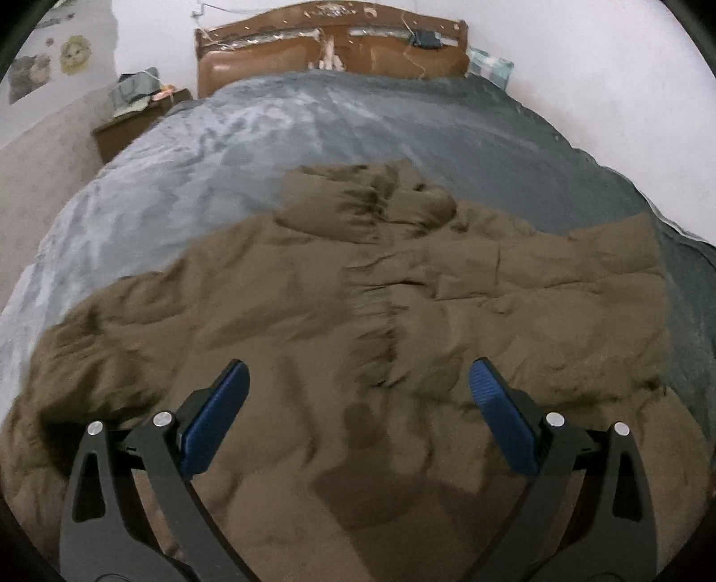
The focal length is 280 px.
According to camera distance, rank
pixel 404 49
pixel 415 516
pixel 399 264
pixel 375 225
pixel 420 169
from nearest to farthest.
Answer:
pixel 415 516 → pixel 399 264 → pixel 375 225 → pixel 420 169 → pixel 404 49

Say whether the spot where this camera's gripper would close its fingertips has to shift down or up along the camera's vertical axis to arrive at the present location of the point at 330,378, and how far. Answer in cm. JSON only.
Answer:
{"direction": "down", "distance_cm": 2.8}

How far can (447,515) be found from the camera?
123 mm

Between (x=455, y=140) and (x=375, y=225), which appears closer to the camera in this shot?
(x=375, y=225)

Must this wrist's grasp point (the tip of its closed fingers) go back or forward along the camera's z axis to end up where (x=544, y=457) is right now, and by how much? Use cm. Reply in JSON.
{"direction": "back", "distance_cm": 8.0}

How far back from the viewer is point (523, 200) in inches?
18.51

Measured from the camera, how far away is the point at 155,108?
992 mm

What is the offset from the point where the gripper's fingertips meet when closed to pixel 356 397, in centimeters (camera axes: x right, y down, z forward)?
(-0.3, 3.9, 4.5)

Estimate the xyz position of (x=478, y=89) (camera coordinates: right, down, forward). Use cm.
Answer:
(66.0, -111.2, 117.9)

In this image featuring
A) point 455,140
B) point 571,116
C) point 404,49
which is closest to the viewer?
point 455,140

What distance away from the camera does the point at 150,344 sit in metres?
0.174

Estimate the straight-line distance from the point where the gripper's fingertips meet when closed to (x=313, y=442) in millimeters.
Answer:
73

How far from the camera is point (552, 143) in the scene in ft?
2.621

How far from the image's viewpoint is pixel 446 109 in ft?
2.972

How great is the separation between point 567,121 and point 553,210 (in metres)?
0.857

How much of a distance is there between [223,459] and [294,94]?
123.5 cm

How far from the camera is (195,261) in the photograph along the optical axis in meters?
0.238

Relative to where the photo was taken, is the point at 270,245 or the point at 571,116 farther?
the point at 571,116

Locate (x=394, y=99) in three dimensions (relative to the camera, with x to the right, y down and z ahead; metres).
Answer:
(0.133, -0.760, 0.940)

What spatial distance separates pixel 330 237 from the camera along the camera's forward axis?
0.943ft

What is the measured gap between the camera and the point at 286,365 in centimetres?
18.3

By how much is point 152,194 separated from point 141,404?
0.438 m

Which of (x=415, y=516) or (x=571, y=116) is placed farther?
(x=571, y=116)

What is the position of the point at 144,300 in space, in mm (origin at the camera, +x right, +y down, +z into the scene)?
(-203, 13, 202)

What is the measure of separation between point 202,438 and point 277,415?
0.105m

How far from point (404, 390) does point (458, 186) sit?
42.4cm

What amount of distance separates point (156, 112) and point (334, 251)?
1.673 metres
